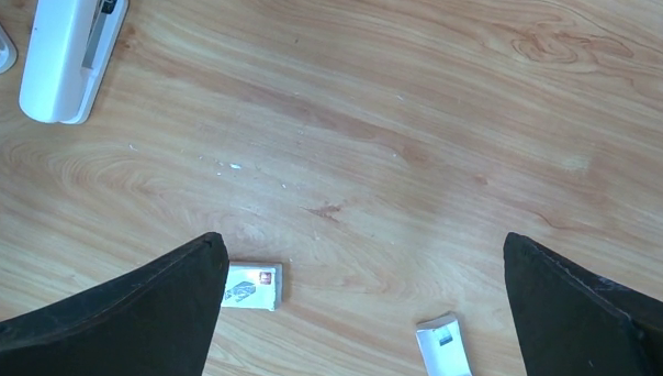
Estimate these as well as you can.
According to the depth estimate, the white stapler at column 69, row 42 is 31 cm from the camera.
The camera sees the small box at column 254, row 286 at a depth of 33 cm.
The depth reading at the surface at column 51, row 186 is 37 cm.
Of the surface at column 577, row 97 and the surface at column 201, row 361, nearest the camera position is the surface at column 201, row 361.
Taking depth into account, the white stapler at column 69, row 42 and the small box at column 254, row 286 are 20 cm apart.
